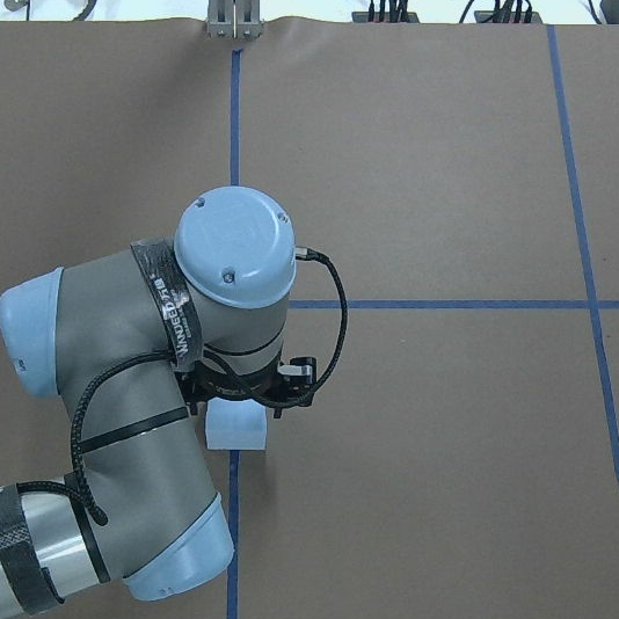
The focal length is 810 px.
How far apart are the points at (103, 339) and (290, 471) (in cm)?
36.8
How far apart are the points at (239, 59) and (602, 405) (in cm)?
60.2
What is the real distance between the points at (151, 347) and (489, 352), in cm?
49.1
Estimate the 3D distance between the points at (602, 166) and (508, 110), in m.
0.131
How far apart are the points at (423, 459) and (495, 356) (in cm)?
14.7
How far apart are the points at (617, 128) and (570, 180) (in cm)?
9.6
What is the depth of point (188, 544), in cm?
50.8
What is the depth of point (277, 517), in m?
0.820
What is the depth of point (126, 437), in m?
0.504
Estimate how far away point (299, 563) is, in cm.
80.0
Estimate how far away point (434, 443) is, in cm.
84.6
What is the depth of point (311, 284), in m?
0.907
